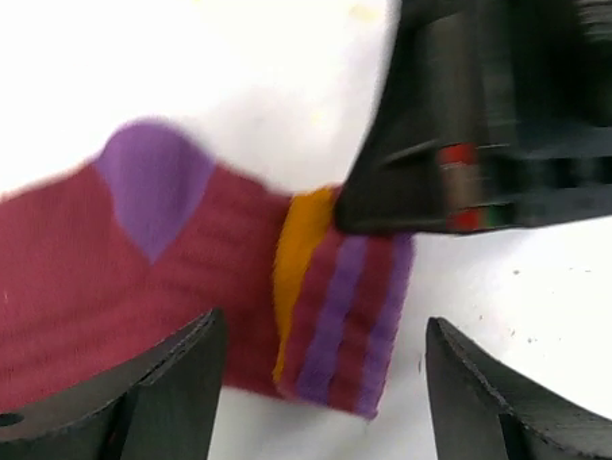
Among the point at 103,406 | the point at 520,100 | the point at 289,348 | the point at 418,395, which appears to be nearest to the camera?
the point at 103,406

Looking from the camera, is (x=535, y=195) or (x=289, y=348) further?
(x=289, y=348)

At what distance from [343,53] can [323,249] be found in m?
0.097

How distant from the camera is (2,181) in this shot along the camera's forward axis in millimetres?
199

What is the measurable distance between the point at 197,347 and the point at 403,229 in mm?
76

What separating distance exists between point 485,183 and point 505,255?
0.453 feet

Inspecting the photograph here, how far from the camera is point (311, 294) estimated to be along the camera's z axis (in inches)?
7.17

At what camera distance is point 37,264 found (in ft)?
0.614

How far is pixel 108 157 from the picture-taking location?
0.640 ft

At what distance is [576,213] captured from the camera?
5.01 inches

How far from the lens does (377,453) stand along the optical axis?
210mm

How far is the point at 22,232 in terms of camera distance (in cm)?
18.9

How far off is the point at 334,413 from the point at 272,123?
12.1 cm

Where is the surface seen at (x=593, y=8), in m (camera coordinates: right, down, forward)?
(0.054, -0.041, 0.096)

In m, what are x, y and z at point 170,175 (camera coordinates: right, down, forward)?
(-0.048, -0.019, 0.197)

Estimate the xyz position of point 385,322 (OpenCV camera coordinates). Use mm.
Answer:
(28, 32, 180)

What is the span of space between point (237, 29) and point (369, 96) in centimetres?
6.2

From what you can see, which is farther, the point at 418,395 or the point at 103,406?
the point at 418,395

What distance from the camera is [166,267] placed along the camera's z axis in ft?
0.628

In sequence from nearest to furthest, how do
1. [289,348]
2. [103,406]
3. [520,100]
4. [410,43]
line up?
[103,406] → [520,100] → [410,43] → [289,348]

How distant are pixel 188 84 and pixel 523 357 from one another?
0.186 meters

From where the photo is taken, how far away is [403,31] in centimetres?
14.9

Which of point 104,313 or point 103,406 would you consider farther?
point 104,313
